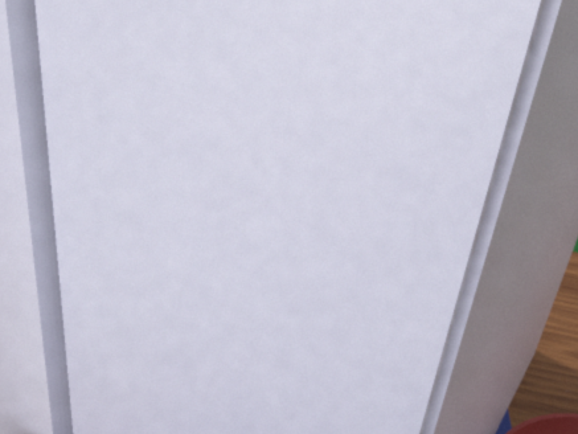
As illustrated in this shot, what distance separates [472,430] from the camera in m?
0.46

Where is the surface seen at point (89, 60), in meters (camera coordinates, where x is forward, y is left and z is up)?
(0.298, 0.064, 0.050)

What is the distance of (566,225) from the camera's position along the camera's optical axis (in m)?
0.51

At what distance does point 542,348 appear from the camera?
707mm

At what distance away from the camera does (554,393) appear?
2.207 ft

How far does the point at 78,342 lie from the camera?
1.267ft

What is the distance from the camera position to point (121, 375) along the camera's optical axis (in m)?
0.38

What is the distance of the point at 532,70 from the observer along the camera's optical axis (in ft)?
0.78

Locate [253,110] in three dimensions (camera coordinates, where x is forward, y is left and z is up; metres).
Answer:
(0.277, 0.011, 0.031)

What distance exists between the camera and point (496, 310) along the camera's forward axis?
352 mm

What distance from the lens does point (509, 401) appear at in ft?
2.14
